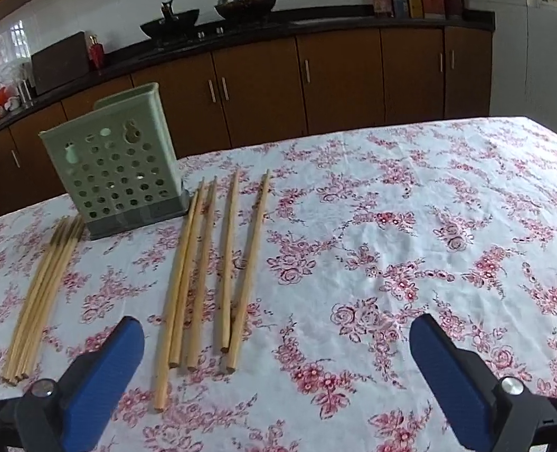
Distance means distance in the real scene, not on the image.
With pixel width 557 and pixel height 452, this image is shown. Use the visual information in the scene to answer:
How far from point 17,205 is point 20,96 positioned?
0.75 metres

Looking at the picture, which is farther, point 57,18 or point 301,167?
point 57,18

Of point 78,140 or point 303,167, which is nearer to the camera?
point 78,140

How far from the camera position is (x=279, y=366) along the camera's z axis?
19.3 centimetres

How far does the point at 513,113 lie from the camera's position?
4.597ft

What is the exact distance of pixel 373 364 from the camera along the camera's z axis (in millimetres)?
185

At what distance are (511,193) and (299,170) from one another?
266mm

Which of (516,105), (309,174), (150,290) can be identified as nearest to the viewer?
(150,290)

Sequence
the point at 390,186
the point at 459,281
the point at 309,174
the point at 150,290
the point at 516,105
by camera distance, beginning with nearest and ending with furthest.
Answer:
the point at 459,281, the point at 150,290, the point at 390,186, the point at 309,174, the point at 516,105

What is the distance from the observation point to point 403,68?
4.632 ft

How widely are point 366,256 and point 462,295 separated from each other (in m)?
0.09

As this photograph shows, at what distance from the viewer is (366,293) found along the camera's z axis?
232mm

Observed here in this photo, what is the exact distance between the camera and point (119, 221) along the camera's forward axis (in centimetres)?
34.3

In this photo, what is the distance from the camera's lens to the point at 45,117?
122.9 centimetres

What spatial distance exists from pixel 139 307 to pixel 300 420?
0.527 ft

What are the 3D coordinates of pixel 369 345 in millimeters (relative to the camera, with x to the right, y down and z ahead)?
(60, 78, 196)

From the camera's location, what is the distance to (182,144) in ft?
4.85

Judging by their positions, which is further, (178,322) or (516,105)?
(516,105)

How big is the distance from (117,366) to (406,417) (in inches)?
6.10

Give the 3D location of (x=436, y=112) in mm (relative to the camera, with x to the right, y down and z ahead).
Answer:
(874, -632, 1572)

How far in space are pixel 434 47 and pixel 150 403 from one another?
5.917ft

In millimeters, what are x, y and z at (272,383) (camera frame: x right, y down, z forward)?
(-4, 97, 185)

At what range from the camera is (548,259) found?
0.713 feet
